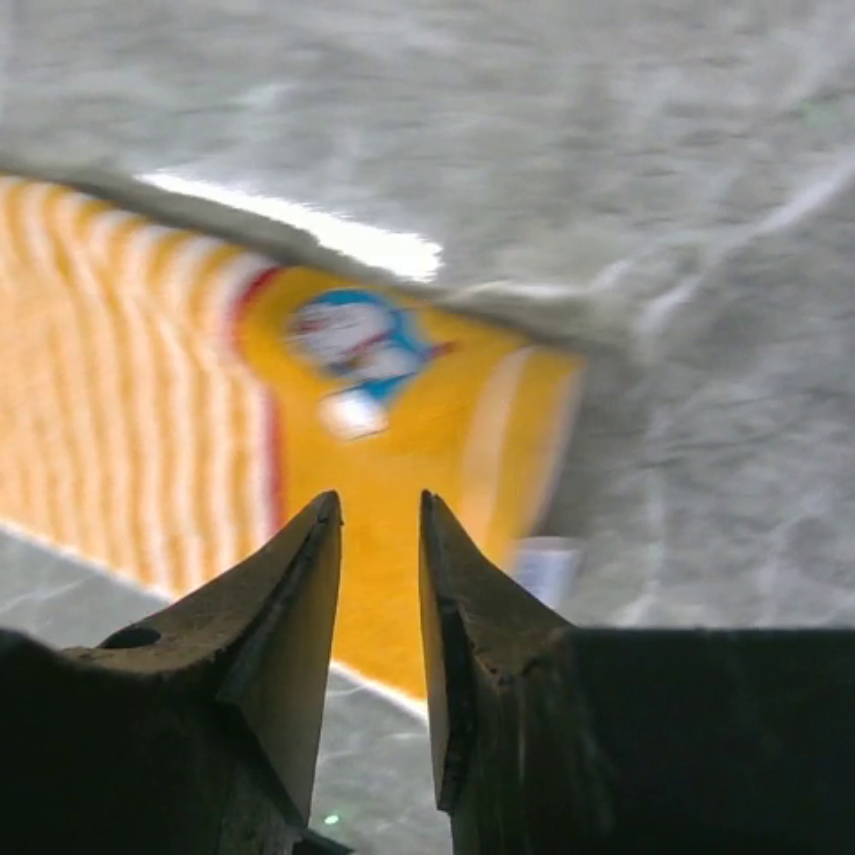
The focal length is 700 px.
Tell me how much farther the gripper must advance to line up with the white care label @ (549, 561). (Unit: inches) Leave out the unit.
1.3

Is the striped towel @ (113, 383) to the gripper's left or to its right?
left

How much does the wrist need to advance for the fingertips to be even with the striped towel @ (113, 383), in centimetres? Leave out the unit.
9.3

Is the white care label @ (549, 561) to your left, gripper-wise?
No

